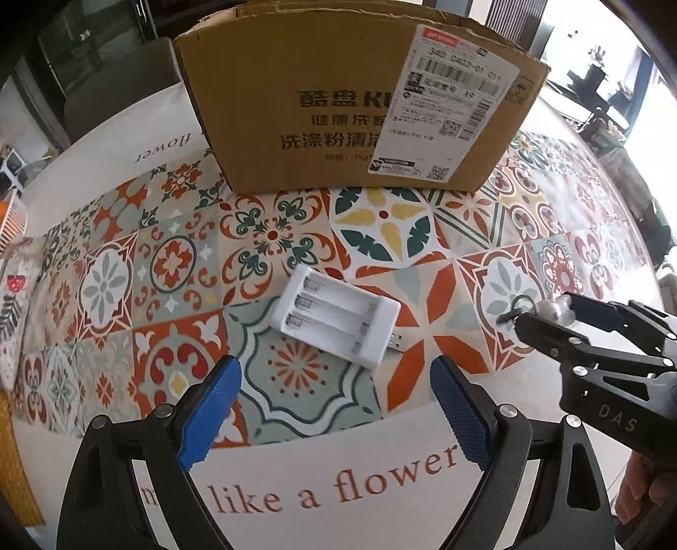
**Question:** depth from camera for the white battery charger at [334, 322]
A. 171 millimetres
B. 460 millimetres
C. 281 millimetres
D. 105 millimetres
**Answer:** A. 171 millimetres

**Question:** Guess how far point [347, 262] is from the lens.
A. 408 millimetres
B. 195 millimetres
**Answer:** B. 195 millimetres

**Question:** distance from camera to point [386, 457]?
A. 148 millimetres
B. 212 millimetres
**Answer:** A. 148 millimetres

